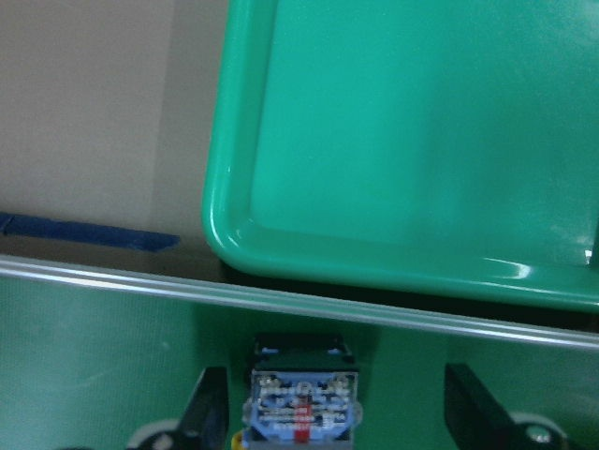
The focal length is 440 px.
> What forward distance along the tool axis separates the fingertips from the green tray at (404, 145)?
It's 8.2 cm.
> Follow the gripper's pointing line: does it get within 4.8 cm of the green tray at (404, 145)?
No.
